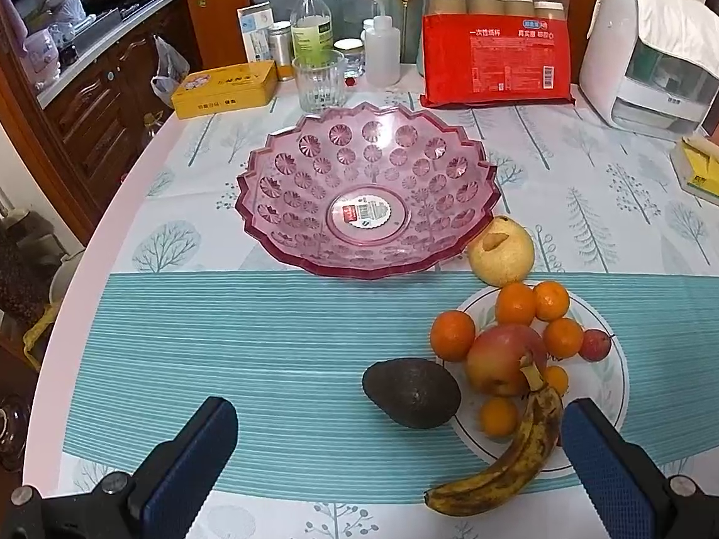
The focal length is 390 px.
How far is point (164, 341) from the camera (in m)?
0.354
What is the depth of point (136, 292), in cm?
38.5
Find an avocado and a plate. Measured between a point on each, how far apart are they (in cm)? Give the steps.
Avocado: at (416, 392), depth ≈ 29.0 cm
Plate: at (367, 193), depth ≈ 46.8 cm
Offset across the image ≈ 20.5 cm
Depth offset = 46.8 - 29.0 = 17.8 cm
Distance = √(offset across the image² + depth offset²) = √(20.5² + 17.8²) = 27.1 cm
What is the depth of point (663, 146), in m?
0.586
